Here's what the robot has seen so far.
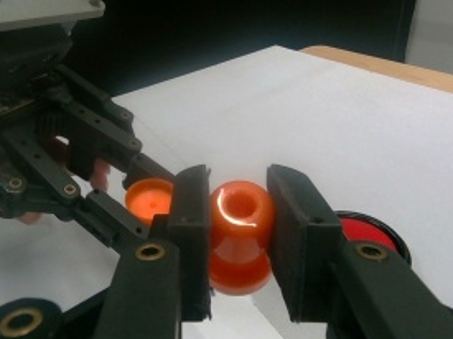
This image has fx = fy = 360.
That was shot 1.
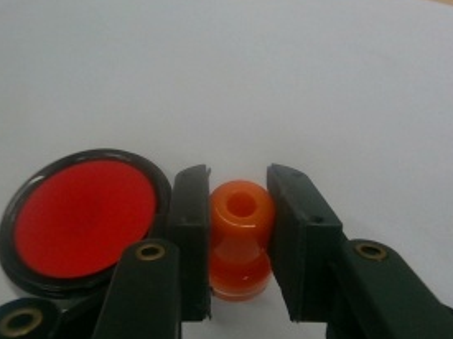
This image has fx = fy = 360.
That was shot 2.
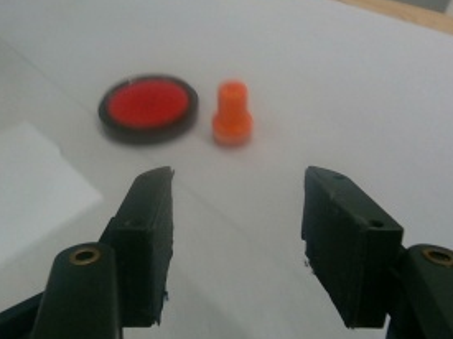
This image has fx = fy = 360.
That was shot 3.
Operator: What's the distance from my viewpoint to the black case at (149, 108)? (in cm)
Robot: That's 23.9 centimetres.
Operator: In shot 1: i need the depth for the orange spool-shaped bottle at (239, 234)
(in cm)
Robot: 9.1 centimetres from the camera.
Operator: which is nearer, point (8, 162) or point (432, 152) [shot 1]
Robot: I'd say point (8, 162).
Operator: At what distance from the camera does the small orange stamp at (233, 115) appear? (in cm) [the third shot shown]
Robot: It's 22.0 centimetres away.
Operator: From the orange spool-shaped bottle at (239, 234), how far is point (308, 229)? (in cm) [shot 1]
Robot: Straight line: 2.2 centimetres.
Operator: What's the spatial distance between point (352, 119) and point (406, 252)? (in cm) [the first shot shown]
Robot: Best guess: 19.8 centimetres.
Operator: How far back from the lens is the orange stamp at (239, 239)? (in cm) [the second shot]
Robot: It's 9.1 centimetres away.
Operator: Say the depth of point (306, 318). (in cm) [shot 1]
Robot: Roughly 7.9 centimetres from the viewpoint.
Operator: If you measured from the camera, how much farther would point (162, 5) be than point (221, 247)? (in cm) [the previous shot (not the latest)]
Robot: Something like 18.6 centimetres.
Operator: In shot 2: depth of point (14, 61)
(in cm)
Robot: Estimated at 23.7 centimetres.
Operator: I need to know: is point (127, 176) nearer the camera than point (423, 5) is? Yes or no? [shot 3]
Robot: Yes
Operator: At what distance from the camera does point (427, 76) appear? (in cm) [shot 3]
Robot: It's about 28.7 centimetres away.
